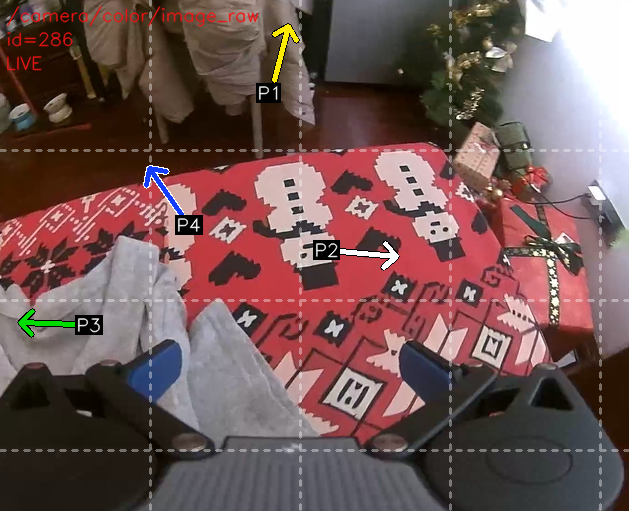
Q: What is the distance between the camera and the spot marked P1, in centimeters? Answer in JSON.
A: {"value_cm": 71.0}
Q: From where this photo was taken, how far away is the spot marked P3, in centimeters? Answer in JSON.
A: {"value_cm": 21.7}
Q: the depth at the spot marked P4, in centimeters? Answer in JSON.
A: {"value_cm": 106.6}
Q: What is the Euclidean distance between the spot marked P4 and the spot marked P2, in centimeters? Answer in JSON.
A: {"value_cm": 104.7}
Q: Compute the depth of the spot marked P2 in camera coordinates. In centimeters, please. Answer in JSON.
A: {"value_cm": 30.3}
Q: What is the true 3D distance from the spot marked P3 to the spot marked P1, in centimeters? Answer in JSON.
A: {"value_cm": 83.1}
